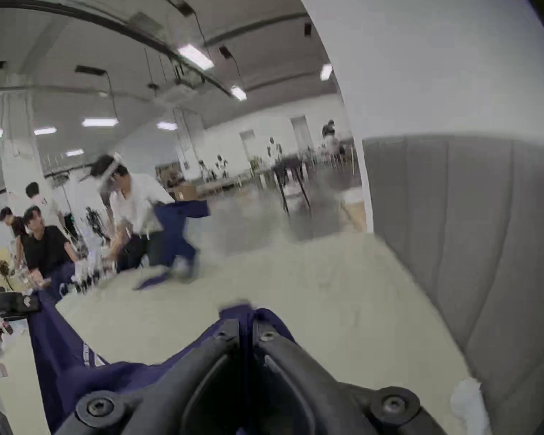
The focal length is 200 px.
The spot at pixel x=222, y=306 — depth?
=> Estimated at 592mm.
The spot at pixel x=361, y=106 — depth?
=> Estimated at 862mm.
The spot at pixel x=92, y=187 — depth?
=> Estimated at 4166mm.
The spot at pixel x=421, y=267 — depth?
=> Estimated at 439mm.
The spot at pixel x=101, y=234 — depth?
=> Estimated at 3202mm.
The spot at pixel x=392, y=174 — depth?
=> Estimated at 539mm.
